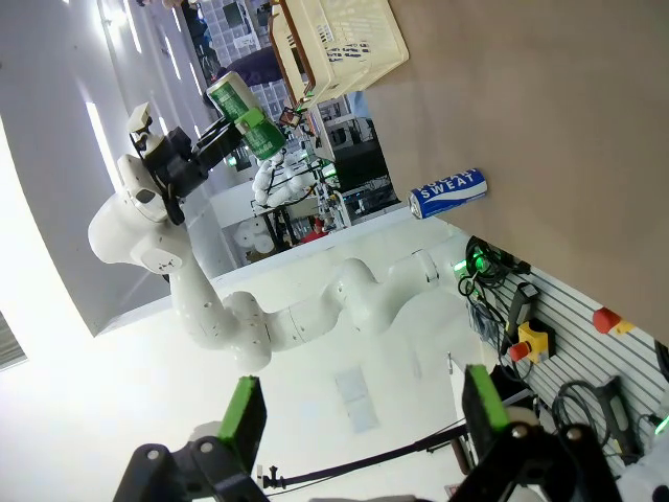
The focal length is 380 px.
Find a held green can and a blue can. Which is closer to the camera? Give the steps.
Held green can: pixel (246, 114), depth ≈ 48.6 cm
Blue can: pixel (447, 194), depth ≈ 59.9 cm
Comparison: 48.6 < 59.9
Closer: held green can
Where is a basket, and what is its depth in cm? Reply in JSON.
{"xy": [345, 47], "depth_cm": 63.8}
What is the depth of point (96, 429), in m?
2.09
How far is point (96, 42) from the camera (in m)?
2.83
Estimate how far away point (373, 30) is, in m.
0.64
